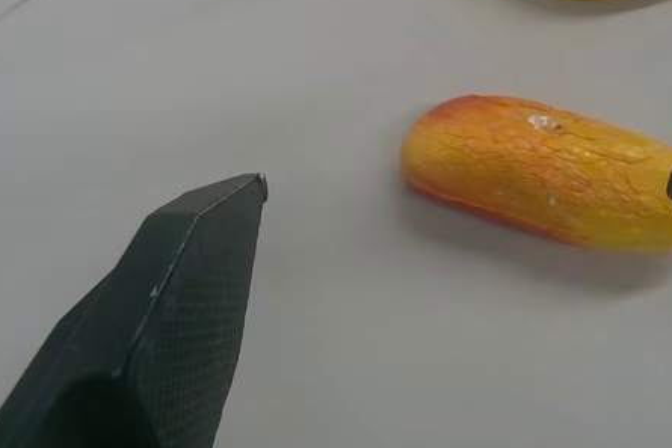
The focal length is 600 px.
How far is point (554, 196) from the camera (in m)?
0.194
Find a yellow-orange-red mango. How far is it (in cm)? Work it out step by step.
Location: (577, 180)
Edges: (531, 230), (568, 112)
Apparent span = sqrt((568 - 531)^2 + (230 - 112)^2) = 124 px
Actual span ≈ 4.3 cm
Depth = focal length * actual span / apparent span = 600 * 4.3 / 124 = 20.8 cm
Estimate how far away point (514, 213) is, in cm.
20.2
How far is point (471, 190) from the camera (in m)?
0.203
